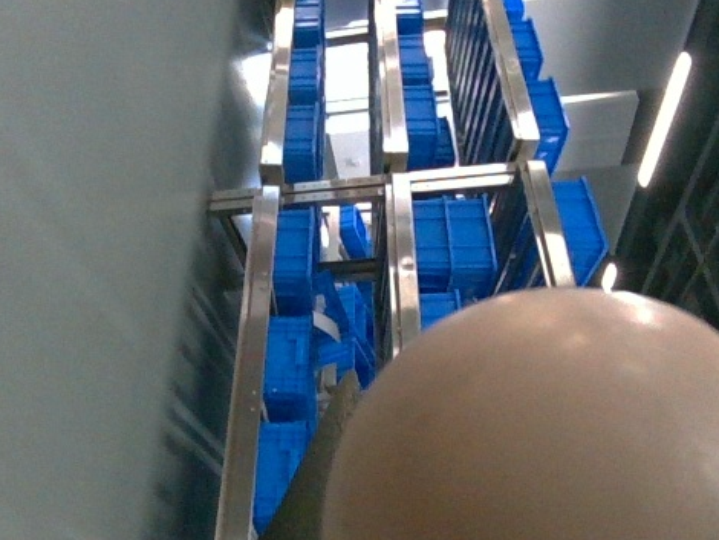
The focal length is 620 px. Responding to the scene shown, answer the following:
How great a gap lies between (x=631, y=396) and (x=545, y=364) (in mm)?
11

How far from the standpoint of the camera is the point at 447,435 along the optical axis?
0.08 meters

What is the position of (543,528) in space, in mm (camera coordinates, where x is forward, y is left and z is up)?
(70, -21, -29)

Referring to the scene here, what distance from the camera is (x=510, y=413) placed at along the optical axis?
78 mm

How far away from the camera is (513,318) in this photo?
86mm

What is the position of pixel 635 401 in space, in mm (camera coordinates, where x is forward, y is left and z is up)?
(75, -33, -16)

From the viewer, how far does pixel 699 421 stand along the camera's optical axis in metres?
0.07

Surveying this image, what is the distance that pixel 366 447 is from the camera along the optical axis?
3.39 inches

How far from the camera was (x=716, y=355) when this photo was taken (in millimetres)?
77

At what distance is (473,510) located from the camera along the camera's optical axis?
0.241ft

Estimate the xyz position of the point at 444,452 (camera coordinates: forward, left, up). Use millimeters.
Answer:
(78, -11, -23)

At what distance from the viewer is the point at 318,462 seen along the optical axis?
0.328 ft

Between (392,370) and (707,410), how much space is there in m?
0.04

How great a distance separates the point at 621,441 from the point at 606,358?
10mm

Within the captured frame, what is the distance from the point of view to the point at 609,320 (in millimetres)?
83
